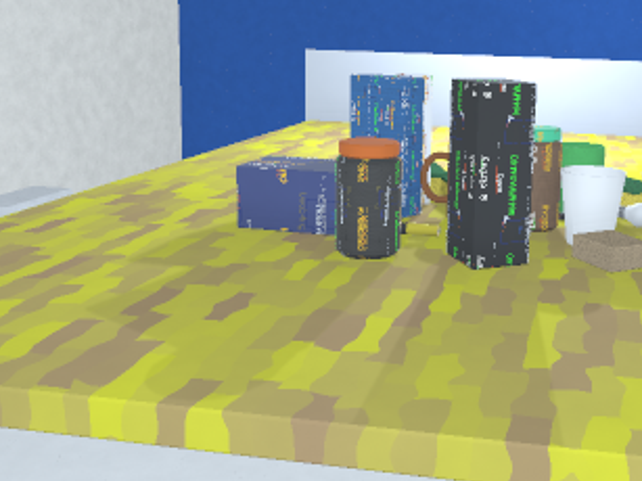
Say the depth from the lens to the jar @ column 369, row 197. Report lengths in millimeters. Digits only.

866

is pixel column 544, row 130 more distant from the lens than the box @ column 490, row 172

Yep

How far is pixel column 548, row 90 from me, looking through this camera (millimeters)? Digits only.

1947

